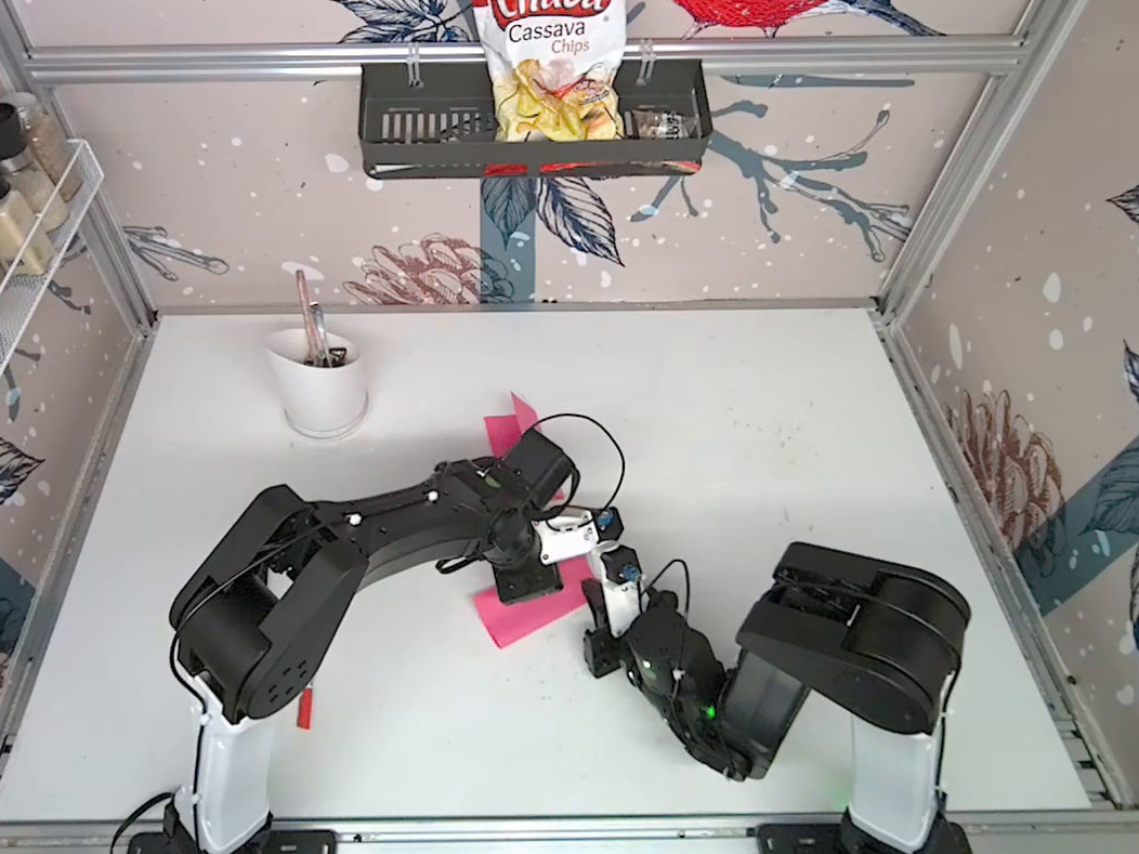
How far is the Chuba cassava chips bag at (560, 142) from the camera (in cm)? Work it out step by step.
Real span ≈ 14.4 cm
Edges: (496, 144), (623, 141)
Span in pixels = √((623 - 496)² + (144 - 141)²) = 127 px
Focal length ≈ 790 px
Depth = focal length × real span / span in pixels = 790 × 14.4 / 127 = 89.6 cm
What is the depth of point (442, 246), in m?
1.206
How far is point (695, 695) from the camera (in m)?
0.717
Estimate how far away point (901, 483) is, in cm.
103.8
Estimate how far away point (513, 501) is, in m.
0.708
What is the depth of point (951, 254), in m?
1.153
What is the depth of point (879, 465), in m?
1.060
